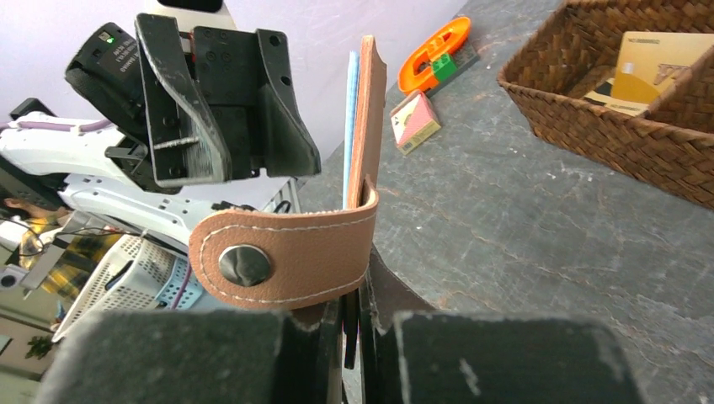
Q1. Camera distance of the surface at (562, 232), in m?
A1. around 0.289 meters

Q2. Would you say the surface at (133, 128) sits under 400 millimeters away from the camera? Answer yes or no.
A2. yes

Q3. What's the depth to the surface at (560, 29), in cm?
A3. around 33.3 centimeters

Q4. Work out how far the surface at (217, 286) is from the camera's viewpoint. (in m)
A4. around 0.071 meters

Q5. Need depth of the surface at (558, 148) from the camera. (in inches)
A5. around 13.3 inches

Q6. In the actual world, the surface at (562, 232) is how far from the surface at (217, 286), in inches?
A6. around 11.5 inches

